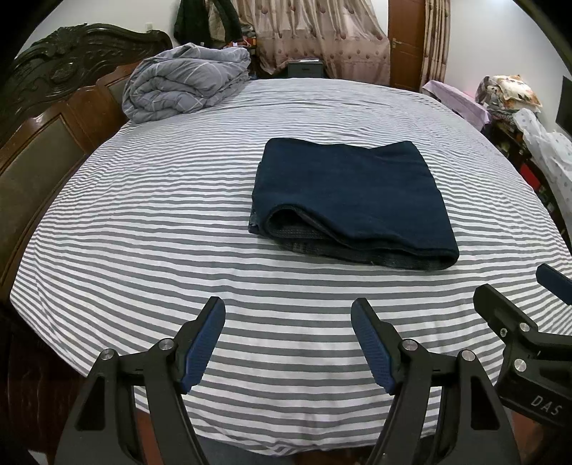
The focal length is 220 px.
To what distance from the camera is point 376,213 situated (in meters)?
0.274

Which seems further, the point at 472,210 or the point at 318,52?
the point at 318,52

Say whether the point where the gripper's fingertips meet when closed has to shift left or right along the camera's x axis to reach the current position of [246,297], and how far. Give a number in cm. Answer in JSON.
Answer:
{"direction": "left", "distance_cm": 4.9}

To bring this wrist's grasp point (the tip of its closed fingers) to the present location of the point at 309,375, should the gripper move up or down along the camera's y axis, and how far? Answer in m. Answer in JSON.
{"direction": "down", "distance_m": 0.109}

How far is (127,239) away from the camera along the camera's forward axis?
0.333 metres

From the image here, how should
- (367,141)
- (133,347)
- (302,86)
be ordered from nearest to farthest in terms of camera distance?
(133,347)
(367,141)
(302,86)

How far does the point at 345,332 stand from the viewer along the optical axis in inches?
9.12

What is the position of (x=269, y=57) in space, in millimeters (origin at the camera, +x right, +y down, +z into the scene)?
(-248, -2755, 2432)

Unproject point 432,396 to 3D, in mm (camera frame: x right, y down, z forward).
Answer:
(176, 187, 170)

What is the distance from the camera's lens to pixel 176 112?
2.495ft

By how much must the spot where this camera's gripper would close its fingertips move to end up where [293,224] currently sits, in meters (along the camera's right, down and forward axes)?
(0.009, -0.055, 0.132)

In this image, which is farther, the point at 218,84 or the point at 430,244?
the point at 218,84

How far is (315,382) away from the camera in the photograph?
0.656 ft

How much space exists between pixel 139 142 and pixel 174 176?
1.328 ft

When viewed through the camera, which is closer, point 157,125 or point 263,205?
point 263,205

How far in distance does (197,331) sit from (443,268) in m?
0.322

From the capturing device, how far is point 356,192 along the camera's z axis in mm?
298

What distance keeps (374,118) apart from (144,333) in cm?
82.3

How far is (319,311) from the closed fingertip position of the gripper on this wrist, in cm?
13.4

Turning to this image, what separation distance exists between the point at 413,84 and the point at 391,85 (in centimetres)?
41.0

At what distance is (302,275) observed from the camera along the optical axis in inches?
11.00

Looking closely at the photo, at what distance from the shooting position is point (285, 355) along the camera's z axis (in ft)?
0.724

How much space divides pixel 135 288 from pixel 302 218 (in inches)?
10.50

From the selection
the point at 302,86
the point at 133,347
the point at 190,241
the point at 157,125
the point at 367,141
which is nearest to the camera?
the point at 133,347

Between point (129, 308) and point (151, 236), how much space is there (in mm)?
135

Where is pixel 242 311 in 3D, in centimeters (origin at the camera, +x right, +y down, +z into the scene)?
(-5.3, 8.4, 25.3)

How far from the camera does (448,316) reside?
0.734ft
